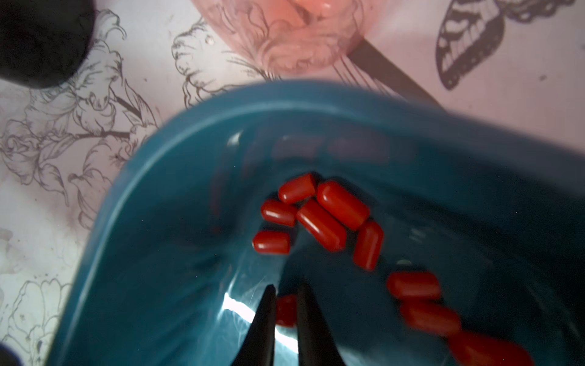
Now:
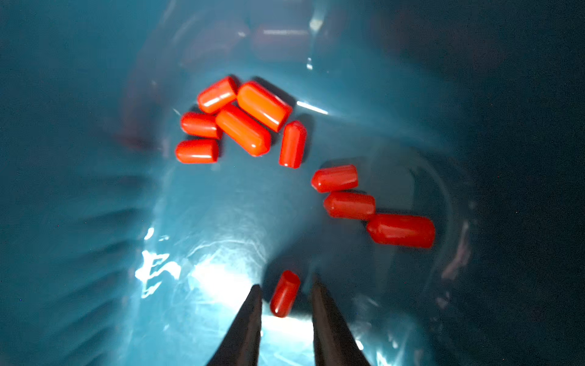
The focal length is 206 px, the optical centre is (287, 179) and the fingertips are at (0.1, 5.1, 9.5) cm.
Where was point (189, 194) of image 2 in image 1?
[259, 275]
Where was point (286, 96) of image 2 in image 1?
[366, 197]
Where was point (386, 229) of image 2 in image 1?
[473, 353]
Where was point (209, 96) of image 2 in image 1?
[289, 190]
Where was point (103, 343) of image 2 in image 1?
out of view
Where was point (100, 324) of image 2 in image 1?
out of view
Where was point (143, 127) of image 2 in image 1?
[226, 212]
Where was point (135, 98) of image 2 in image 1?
[220, 186]
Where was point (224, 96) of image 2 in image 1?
[304, 191]
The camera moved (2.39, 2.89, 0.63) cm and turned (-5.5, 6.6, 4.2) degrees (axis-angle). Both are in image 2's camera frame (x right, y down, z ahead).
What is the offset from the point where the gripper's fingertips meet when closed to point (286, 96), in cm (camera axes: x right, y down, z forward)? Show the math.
Match in image 1: (366, 197)
Lens distortion: small, but non-square pixels can throw off triangulation
Estimated depth ≈ 8.9 cm
Right of the camera ≈ 0.0 cm
Down from the camera ≈ -3.3 cm
Offset = (right, down, depth) - fingertips = (0.0, -3.3, 8.9) - (0.1, 5.1, 9.5) = (-0.1, -8.4, -0.6) cm
Between the fingers? no
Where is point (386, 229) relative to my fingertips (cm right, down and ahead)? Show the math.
Match in image 1: (473, 353)
Lens distortion: small, but non-square pixels can throw off triangulation
Estimated depth ≈ 8.2 cm
Right of the camera = (x - centre x) * depth / focal length = (386 - 287) * 8.2 / 206 = 3.9 cm
Down from the camera = (y - centre y) * depth / focal length = (229 - 179) * 8.2 / 206 = 2.0 cm
Offset = (right, down, depth) - fingertips = (3.9, 2.0, 8.2) - (0.1, 5.1, 9.5) = (3.8, -3.1, -1.3) cm
Between the fingers? no
